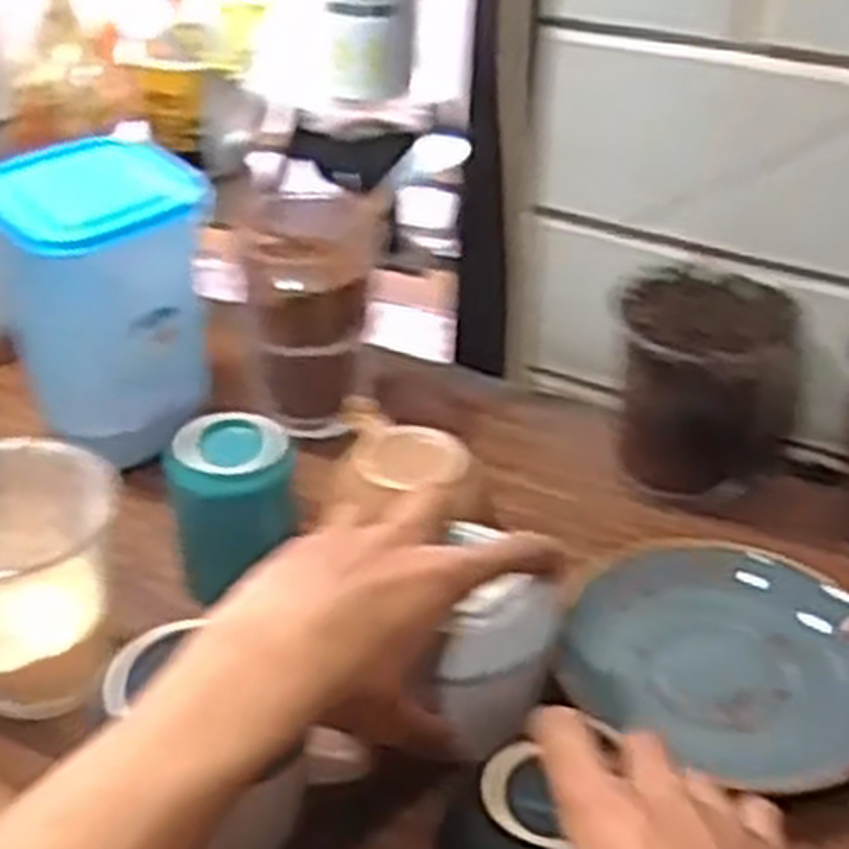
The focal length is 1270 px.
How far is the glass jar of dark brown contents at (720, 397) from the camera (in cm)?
65.4
